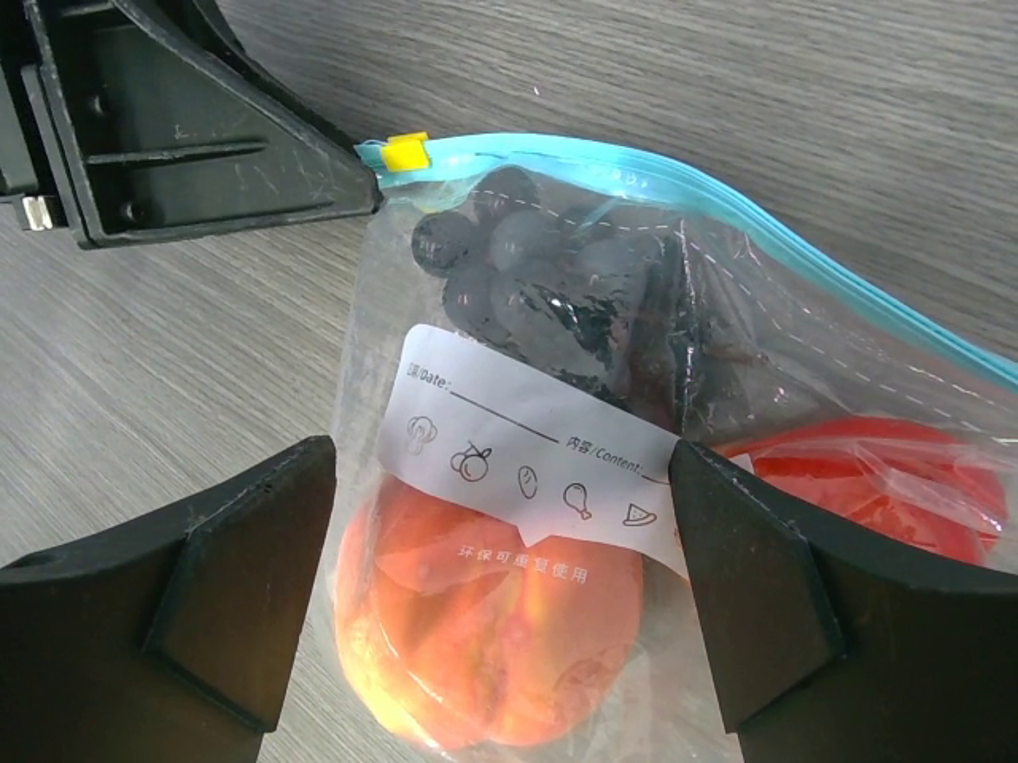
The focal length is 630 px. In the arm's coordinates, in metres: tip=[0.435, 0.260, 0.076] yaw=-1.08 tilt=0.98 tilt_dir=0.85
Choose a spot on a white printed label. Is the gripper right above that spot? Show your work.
White printed label: pixel (485, 433)
Going straight down, the gripper lands at: (499, 455)
Gap right in the image ~ 0.005 m (measured in the arm's xy plane; from this camera angle, the point appears left of the landing spot)
Gap up in the image ~ 0.007 m
Image right, in the arm's axes = (cos(yaw), sin(yaw)) = (cos(-1.08), sin(-1.08)) = (0.471, -0.882)
Image up, in the arm's axes = (-sin(yaw), cos(yaw)) = (0.882, 0.471)
Move = gap right * image right + gap up * image up = 0.005 * (0.471, -0.882) + 0.007 * (0.882, 0.471) = (0.009, -0.001) m
New position = tip + move = (0.435, 0.260) + (0.009, -0.001) = (0.444, 0.259) m
Length of the move = sqrt(0.009**2 + (-0.001)**2) = 0.009 m
Lined up (within 0.02 m)? 0.009 < 0.02, so yes
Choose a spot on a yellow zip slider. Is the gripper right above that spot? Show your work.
Yellow zip slider: pixel (404, 154)
Going straight down, the gripper lands at: (499, 455)
Gap right in the image ~ -0.044 m
Gap up in the image ~ 0.087 m
Image right, in the arm's axes = (cos(yaw), sin(yaw)) = (cos(-1.08), sin(-1.08)) = (0.471, -0.882)
Image up, in the arm's axes = (-sin(yaw), cos(yaw)) = (0.882, 0.471)
Move = gap right * image right + gap up * image up = -0.044 * (0.471, -0.882) + 0.087 * (0.882, 0.471) = (0.056, 0.080) m
New position = tip + move = (0.435, 0.260) + (0.056, 0.080) = (0.491, 0.340) m
Length of the move = sqrt(0.056**2 + 0.080**2) = 0.098 m
Lined up (within 0.02 m)? 0.098 >= 0.02, so no
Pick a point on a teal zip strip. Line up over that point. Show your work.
Teal zip strip: pixel (602, 167)
Going straight down, the gripper lands at: (499, 455)
Gap right in the image ~ 0.019 m
Gap up in the image ~ 0.073 m
Image right, in the arm's axes = (cos(yaw), sin(yaw)) = (cos(-1.08), sin(-1.08)) = (0.471, -0.882)
Image up, in the arm's axes = (-sin(yaw), cos(yaw)) = (0.882, 0.471)
Move = gap right * image right + gap up * image up = 0.019 * (0.471, -0.882) + 0.073 * (0.882, 0.471) = (0.073, 0.018) m
New position = tip + move = (0.435, 0.260) + (0.073, 0.018) = (0.508, 0.278) m
Length of the move = sqrt(0.073**2 + 0.018**2) = 0.075 m
Lined up already (within 0.02 m)? 0.075 >= 0.02, so no
